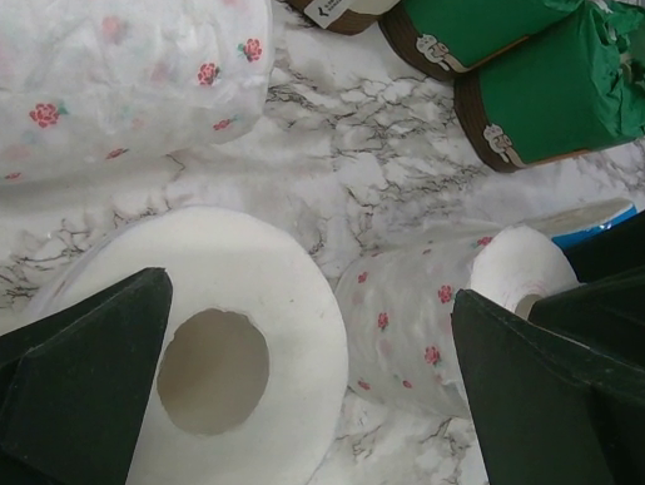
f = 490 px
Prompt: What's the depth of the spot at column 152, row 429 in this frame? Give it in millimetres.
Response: 144 mm

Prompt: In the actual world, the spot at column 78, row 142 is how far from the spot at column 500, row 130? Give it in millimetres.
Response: 335 mm

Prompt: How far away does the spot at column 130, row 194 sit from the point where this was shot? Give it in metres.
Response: 0.262 m

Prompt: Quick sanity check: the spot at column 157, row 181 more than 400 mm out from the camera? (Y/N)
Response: N

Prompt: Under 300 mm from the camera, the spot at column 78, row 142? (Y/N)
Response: Y

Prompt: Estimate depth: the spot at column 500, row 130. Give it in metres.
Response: 0.409 m

